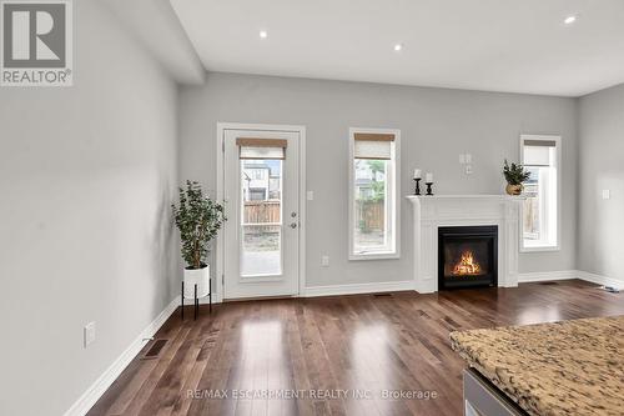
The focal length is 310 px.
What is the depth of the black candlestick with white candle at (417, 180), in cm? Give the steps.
Edges: (417, 168), (416, 195)
Actual size ≈ 35.7 cm
Apparent size = √((417 - 416)² + (195 - 168)²) = 27 px
Distance = focal length × actual size / apparent size = 310 × 35.7 / 27 = 409.9 cm
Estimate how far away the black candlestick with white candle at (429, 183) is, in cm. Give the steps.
Edges: (429, 172), (429, 195)
Actual size ≈ 31.2 cm
Apparent size = 195 - 172 = 23 px
Distance = focal length × actual size / apparent size = 310 × 31.2 / 23 = 420.5 cm
